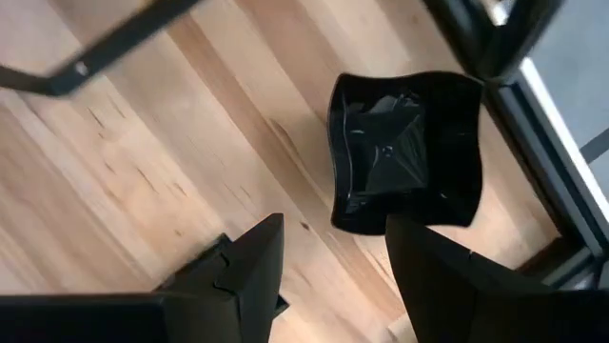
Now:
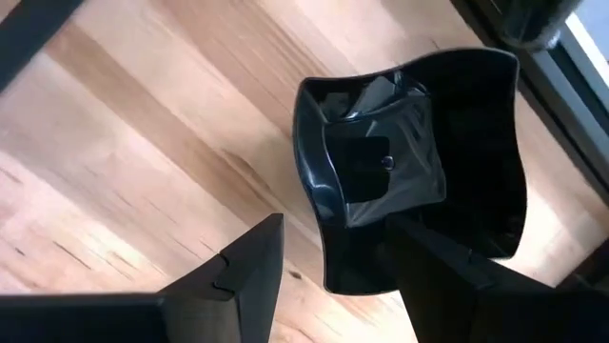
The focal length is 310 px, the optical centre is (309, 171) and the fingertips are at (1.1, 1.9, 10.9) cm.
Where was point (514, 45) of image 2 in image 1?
[485, 78]
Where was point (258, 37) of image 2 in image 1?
[308, 42]
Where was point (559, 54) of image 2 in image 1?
[516, 91]
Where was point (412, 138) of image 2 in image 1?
[409, 136]
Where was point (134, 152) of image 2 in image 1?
[206, 108]
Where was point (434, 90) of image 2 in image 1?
[427, 102]
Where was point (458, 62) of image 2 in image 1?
[443, 82]
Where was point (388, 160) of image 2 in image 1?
[389, 149]
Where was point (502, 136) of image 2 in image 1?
[470, 143]
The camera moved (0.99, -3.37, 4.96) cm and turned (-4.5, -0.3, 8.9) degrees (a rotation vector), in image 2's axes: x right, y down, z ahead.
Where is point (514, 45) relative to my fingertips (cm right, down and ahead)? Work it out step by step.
Same point in image 1: (485, 78)
Lens distortion: small
Corrected for the turn = (485, 78) rotated by (4.5, 0.3, -8.9) degrees = (474, 23)
Disparity in x = 474 − 514 = -40 px
Pixels from centre = 474 − 309 = 165 px
Depth = (focal length × move right − pixels from centre × move ahead) / disparity = (310 × 0.99 − 165 × 4.96) / (-40) = (306.9 − 818.4) / (-40) = -511.5 / (-40) = 12.8 cm
Right of the camera ≈ 8.6 cm
Down from the camera ≈ -5.3 cm
Offset = (right, down, depth) − fingertips = (8.6, -5.3, 12.8) − (1.1, 1.9, 10.9) = (7.5, -7.2, 1.9) cm
Between the fingers? no
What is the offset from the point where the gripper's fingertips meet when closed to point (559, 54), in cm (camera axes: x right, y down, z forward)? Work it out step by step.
Same point in image 1: (516, 91)
Lens distortion: small
Corrected for the turn = (516, 91) rotated by (4.5, 0.3, -8.9) degrees = (507, 32)
Disparity in x = 507 − 559 = -52 px
Pixels from centre = 507 − 309 = 198 px
Depth = (focal length × move right − pixels from centre × move ahead) / disparity = (310 × 0.99 − 198 × 4.96) / (-52) = (306.9 − 982.08) / (-52) = -675.18 / (-52) = 13.0 cm
Right of the camera = (x − centre x) × depth / focal length = (559 − 309) × 13.0 / 310 = 10.5 cm
Down from the camera = (y − centre y) × depth / focal length = (54 − 171) × 13.0 / 310 = -4.9 cm
Offset = (right, down, depth) − fingertips = (10.5, -4.9, 13.0) − (1.1, 1.9, 10.9) = (9.4, -6.8, 2.1) cm
Between the fingers? no
